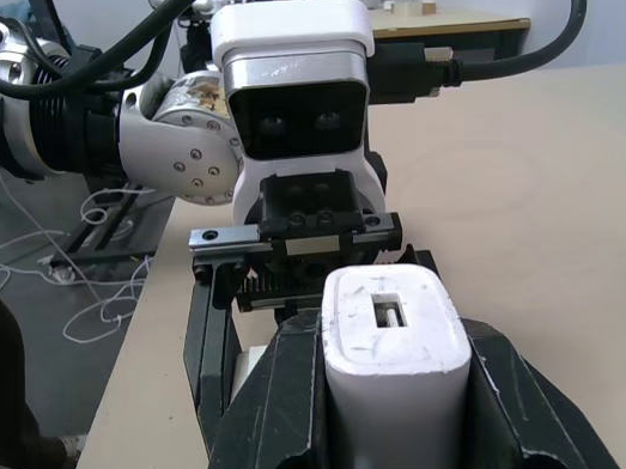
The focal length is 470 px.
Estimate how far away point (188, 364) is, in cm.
14.3
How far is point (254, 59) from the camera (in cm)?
13.5
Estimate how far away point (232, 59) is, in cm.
13.5
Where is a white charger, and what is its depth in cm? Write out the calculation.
Position in the image: (395, 343)
Opposite edges: (334, 414), (462, 407)
Apparent size = sqrt((462 - 334)^2 + (414 - 407)^2) = 128 px
Real size: about 1.9 cm
Depth = focal length * real size / apparent size = 470 * 1.9 / 128 = 7.0 cm
